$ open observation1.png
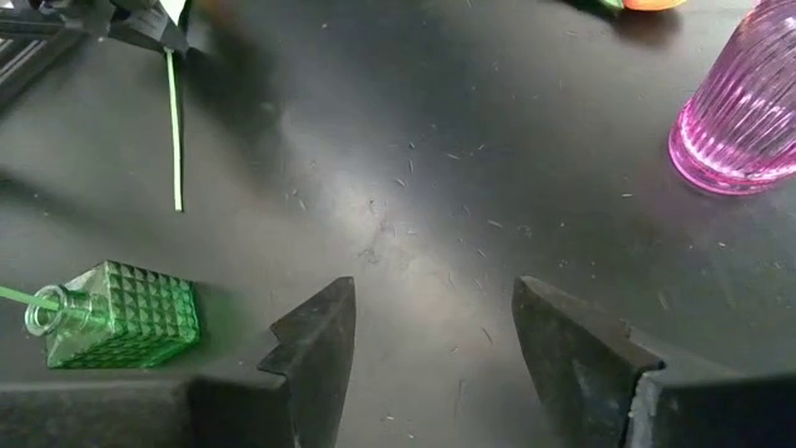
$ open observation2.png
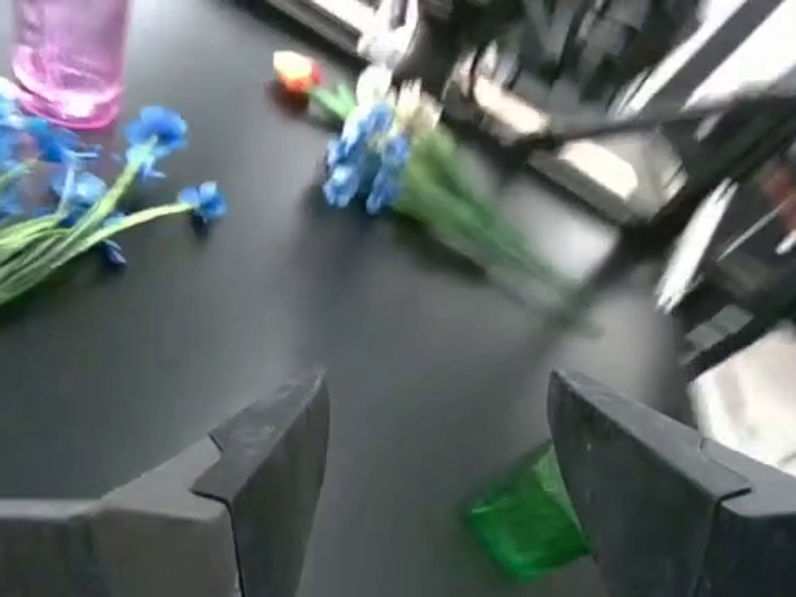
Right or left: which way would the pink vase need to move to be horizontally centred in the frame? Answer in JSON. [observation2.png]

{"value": "right"}

